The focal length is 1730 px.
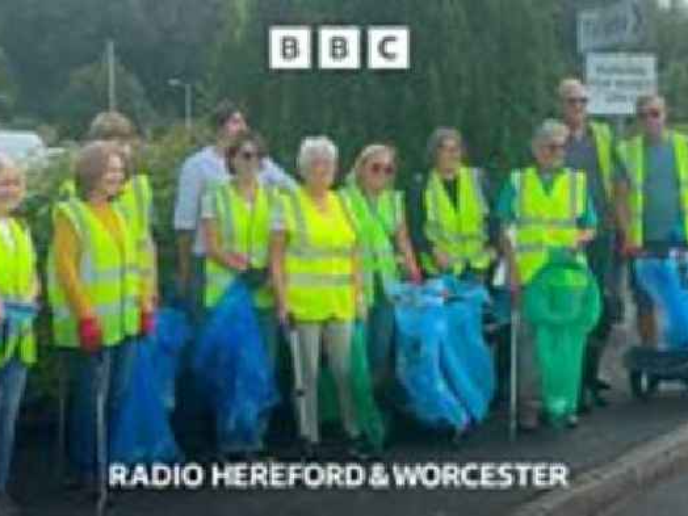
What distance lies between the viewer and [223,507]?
26.2 feet

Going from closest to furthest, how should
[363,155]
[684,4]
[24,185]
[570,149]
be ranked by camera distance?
[24,185]
[363,155]
[570,149]
[684,4]

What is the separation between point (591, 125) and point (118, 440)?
433 cm

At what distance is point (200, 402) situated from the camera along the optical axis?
9.08 m

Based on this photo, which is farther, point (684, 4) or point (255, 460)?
point (684, 4)

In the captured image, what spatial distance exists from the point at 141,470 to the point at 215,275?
3.48 ft

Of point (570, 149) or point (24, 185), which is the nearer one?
point (24, 185)

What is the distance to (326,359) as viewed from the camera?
29.6 ft

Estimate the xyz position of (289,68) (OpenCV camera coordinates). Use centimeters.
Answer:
(-37, -130, 1185)

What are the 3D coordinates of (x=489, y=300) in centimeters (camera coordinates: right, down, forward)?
(86, 25, 1024)

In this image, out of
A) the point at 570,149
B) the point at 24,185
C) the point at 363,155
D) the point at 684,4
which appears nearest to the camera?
the point at 24,185

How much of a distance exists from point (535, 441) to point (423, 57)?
10.6 ft

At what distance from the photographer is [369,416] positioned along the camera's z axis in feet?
30.0

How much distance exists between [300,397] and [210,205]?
1.09 meters

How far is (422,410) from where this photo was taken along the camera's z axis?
30.8ft

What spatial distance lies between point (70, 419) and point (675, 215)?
14.7ft

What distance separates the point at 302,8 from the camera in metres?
12.0

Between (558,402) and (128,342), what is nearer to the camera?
(128,342)

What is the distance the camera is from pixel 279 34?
11952 mm

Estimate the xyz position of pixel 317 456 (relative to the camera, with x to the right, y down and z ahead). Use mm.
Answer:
(-140, 1031, 8976)

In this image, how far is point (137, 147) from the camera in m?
10.8

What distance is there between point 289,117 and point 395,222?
100 inches

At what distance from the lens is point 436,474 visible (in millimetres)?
8735
